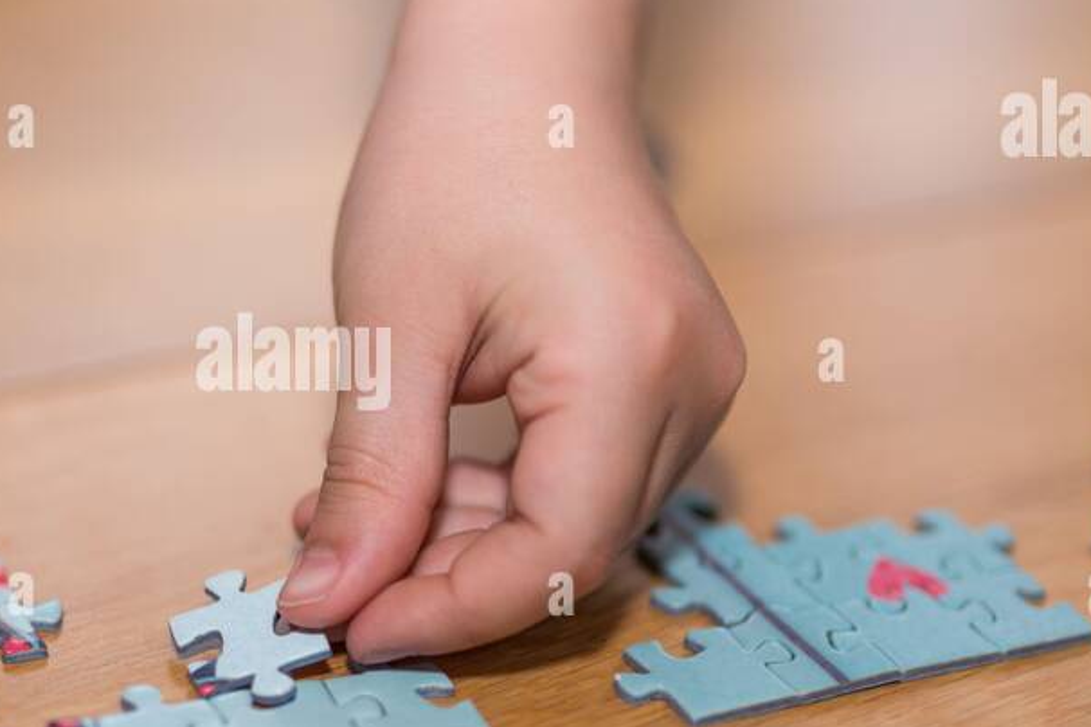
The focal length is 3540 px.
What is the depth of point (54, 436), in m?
0.743
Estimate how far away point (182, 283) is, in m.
0.812
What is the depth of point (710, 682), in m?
0.662
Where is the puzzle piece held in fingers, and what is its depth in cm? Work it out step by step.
Pixel: (247, 639)
Opposite edges: (184, 612), (306, 668)
Size in the image = sqrt((306 - 184)^2 + (668 - 612)^2) = 134 px
Physical size: about 2.5 cm
Depth = focal length * physical size / size in the image = 3540 * 2.5 / 134 = 66.0 cm
